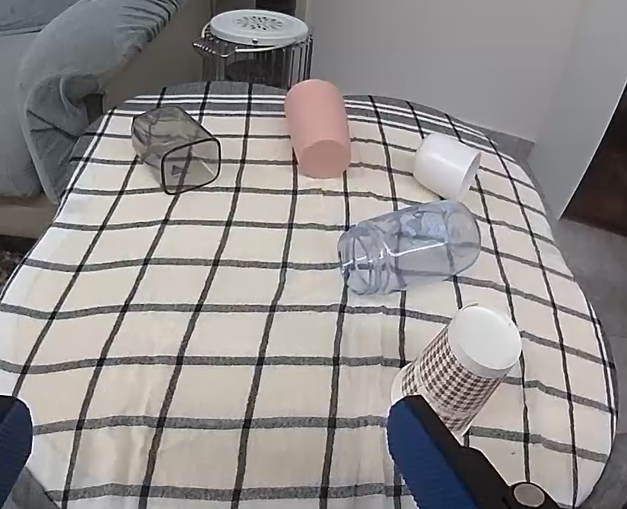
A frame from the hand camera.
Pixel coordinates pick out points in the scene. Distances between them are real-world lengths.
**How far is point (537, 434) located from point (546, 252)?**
24.4 centimeters.

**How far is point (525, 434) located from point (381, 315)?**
16.9 centimeters.

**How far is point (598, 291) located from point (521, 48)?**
83.5 centimeters.

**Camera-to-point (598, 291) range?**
125.7 centimeters.

